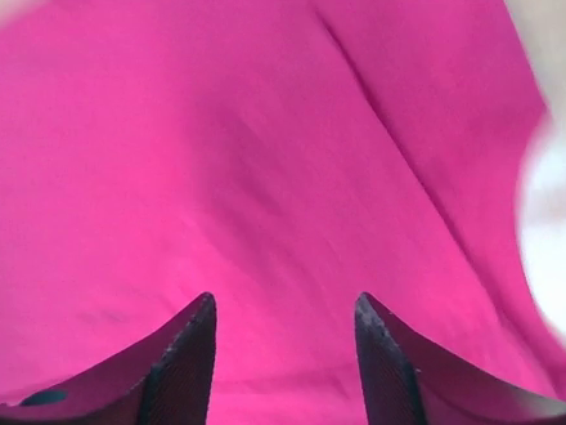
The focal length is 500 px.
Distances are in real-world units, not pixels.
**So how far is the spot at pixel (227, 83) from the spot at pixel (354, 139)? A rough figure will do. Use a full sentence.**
The Euclidean distance from the spot at pixel (227, 83) to the spot at pixel (354, 139) measures 0.07 m.

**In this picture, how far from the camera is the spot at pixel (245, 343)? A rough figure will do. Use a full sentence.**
The camera is separated from the spot at pixel (245, 343) by 0.29 m.

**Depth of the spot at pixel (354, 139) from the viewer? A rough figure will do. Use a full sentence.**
Along the camera's viewing axis, the spot at pixel (354, 139) is 0.25 m out.

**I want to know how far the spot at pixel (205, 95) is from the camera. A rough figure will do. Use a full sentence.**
From the lens, the spot at pixel (205, 95) is about 0.26 m away.

